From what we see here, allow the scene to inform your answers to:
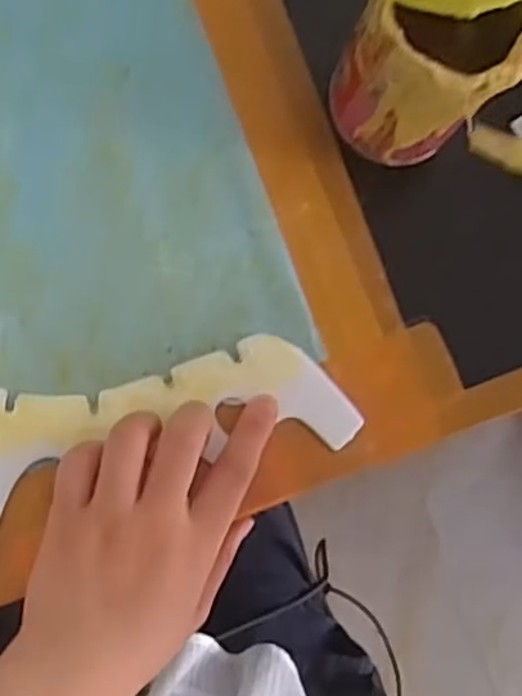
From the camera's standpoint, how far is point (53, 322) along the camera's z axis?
14.10 inches

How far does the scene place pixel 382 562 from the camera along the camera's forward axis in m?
1.118

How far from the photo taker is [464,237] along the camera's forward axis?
1.457ft

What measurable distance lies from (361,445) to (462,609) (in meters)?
0.859

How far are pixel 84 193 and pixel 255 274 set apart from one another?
89 millimetres

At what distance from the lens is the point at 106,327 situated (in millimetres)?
363

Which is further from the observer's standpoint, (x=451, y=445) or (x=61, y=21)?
(x=451, y=445)

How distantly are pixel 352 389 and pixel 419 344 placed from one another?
0.133 feet

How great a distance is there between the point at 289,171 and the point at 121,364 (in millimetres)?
124

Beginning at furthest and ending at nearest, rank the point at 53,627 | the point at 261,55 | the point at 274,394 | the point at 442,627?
1. the point at 442,627
2. the point at 261,55
3. the point at 274,394
4. the point at 53,627

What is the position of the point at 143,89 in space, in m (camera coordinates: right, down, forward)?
(-0.057, -0.118, 0.388)

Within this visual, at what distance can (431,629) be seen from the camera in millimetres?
1113

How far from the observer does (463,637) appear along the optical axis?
1.122m

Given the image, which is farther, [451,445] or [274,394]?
[451,445]

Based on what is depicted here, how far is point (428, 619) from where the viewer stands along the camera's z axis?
1118mm

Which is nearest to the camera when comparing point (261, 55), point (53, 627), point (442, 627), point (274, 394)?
point (53, 627)

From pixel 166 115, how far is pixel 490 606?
0.997 m

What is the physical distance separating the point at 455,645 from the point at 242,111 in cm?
94.5

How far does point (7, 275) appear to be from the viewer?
1.183 feet

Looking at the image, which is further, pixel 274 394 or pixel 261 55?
pixel 261 55

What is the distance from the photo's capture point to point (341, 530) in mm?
1102

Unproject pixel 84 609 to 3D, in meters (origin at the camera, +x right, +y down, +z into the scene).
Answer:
(-0.074, 0.111, 0.309)

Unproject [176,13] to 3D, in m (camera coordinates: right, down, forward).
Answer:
(-0.042, -0.153, 0.400)
